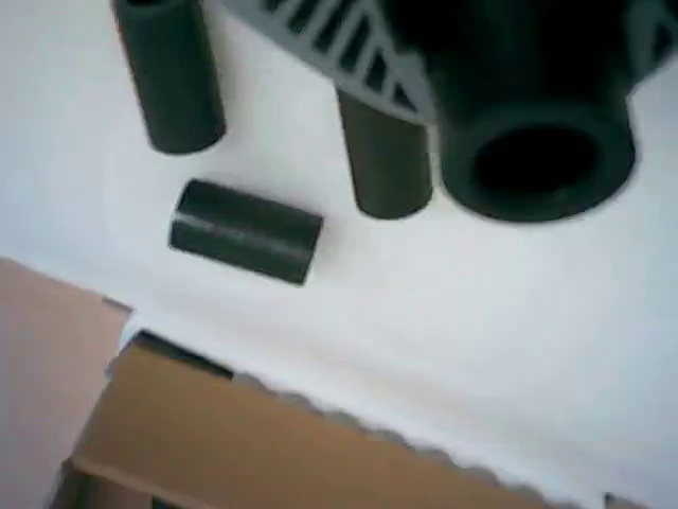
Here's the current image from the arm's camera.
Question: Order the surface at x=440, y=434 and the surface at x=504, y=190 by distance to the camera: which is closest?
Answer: The nearer one is the surface at x=504, y=190.

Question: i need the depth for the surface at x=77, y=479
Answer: The camera is 0.176 m from the surface at x=77, y=479.

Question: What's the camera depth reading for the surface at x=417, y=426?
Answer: The depth is 0.198 m.

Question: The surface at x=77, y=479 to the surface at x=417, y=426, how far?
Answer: That's roughly 0.131 m.

